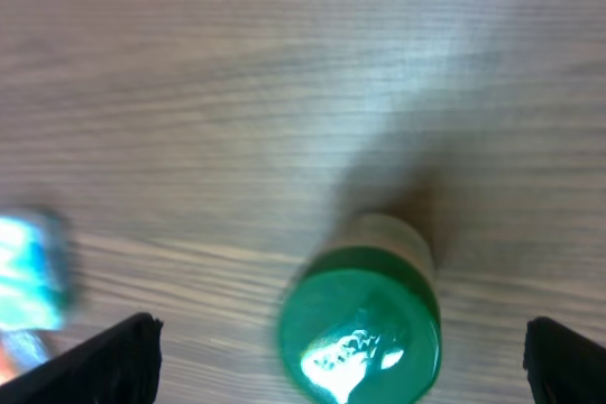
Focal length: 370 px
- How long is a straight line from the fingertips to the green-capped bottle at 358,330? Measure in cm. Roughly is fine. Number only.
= 3
